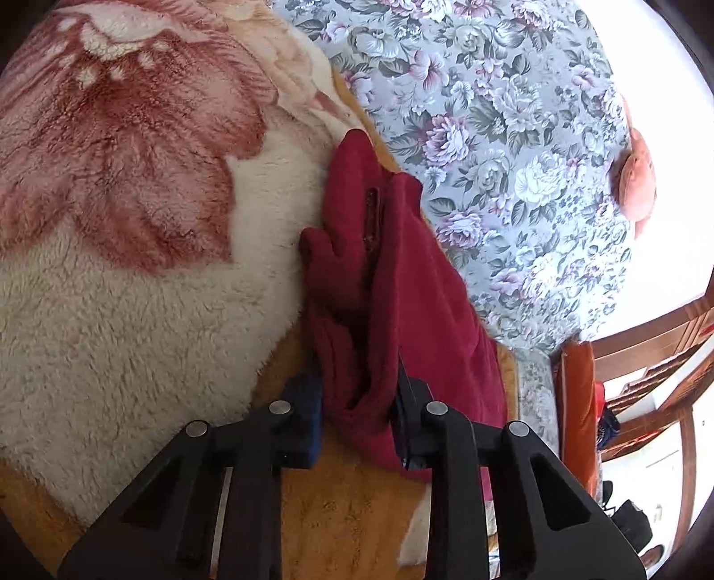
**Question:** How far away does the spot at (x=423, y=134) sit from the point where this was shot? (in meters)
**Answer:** 0.335 m

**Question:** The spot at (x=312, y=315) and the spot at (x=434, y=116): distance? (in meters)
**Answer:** 0.353 m

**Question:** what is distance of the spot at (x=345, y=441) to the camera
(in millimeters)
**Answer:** 117 mm

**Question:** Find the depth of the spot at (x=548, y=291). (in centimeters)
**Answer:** 53.6 cm

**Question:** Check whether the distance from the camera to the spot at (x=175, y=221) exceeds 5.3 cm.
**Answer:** Yes

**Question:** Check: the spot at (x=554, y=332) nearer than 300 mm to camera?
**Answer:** No

